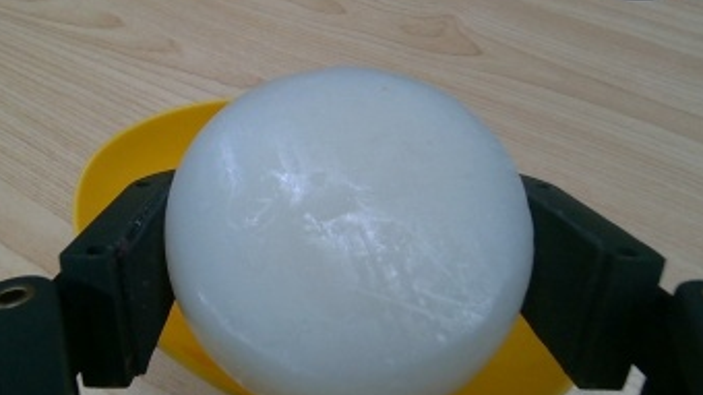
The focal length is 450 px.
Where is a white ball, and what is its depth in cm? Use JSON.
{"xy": [350, 249], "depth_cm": 7.0}
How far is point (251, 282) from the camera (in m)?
0.070
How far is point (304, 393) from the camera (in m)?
0.066
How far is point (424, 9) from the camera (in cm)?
22.1
